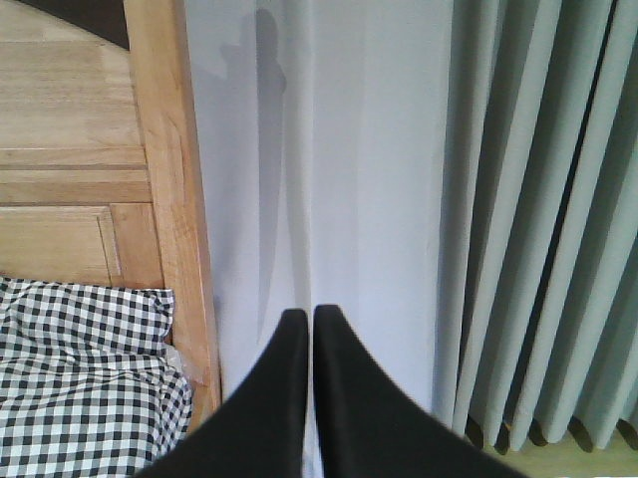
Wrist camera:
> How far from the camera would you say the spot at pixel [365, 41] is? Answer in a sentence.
The depth is 754 millimeters.
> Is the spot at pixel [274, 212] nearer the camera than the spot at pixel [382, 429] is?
no
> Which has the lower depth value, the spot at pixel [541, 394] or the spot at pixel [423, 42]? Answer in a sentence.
That would be the spot at pixel [423, 42].
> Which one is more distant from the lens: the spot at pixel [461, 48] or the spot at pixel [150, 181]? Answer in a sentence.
That's the spot at pixel [461, 48].
